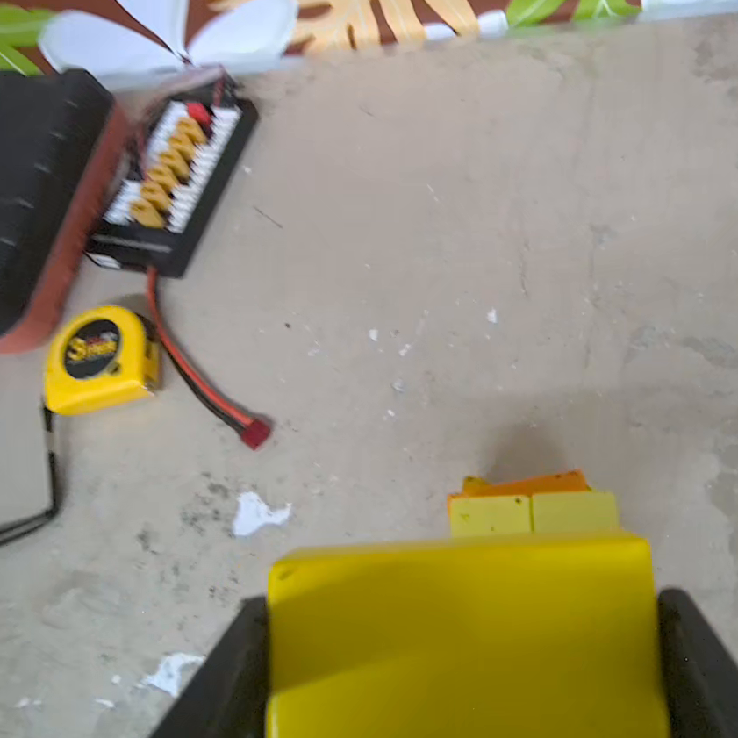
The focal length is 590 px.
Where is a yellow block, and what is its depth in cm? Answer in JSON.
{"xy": [464, 655], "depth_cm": 8.6}
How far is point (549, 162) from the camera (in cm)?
39.9
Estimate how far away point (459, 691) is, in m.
0.085
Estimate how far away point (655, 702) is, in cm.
8.4
